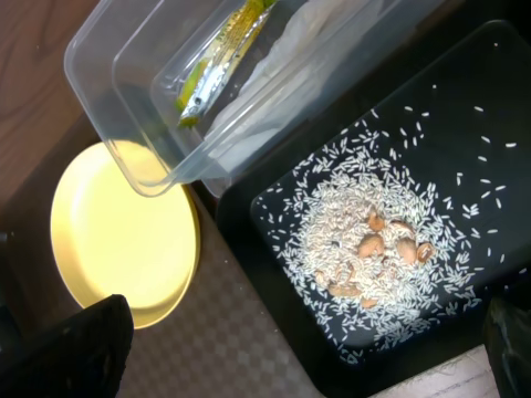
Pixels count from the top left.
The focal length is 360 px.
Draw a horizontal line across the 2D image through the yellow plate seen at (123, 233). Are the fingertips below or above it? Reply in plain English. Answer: The fingertips appear below the yellow plate seen at (123, 233) in the 2D image.
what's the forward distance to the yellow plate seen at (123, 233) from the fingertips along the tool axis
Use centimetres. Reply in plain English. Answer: Around 24.7 centimeters to go.
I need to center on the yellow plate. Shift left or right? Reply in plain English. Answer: The yellow plate? left.
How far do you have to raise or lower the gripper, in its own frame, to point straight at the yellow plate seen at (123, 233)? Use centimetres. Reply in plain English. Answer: The gripper should go 11.6 centimeters down.
